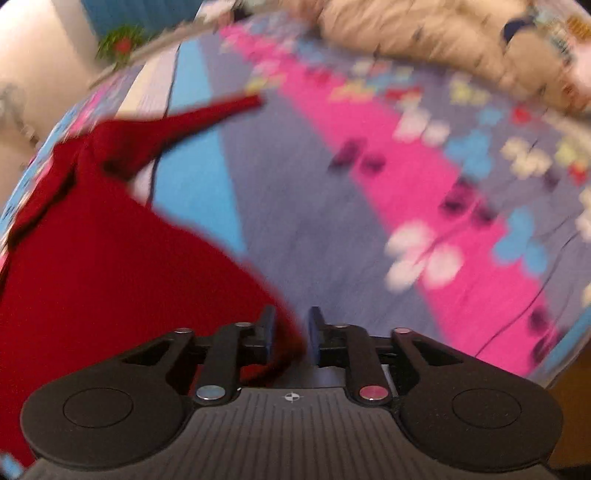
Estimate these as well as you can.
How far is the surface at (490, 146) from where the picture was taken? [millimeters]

The surface at (490, 146) sits about 263 mm away.

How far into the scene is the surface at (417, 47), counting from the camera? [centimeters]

39.6 cm from the camera.

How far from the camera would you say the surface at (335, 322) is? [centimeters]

Around 19.1 cm.

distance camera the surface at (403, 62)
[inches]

It's 17.9 in away.

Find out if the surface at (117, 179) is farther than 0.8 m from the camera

no

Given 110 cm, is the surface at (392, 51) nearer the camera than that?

yes

